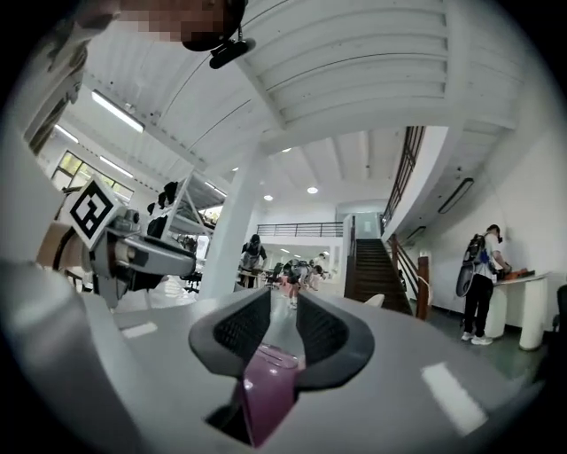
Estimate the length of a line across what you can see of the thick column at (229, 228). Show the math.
Actual span ≈ 30.1 cm
Opposite edges: (217, 225), (246, 233)
Apparent span = sqrt((246 - 217)^2 + (233 - 225)^2) = 30 px
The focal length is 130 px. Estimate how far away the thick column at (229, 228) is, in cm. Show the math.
Depth = focal length * actual span / apparent span = 130 * 30.1 / 30 = 130.4 cm
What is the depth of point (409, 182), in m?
2.039
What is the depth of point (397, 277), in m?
2.690
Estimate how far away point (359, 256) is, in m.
4.037
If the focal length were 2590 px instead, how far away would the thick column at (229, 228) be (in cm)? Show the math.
Depth = focal length * actual span / apparent span = 2590 * 30.1 / 30 = 2598.6 cm
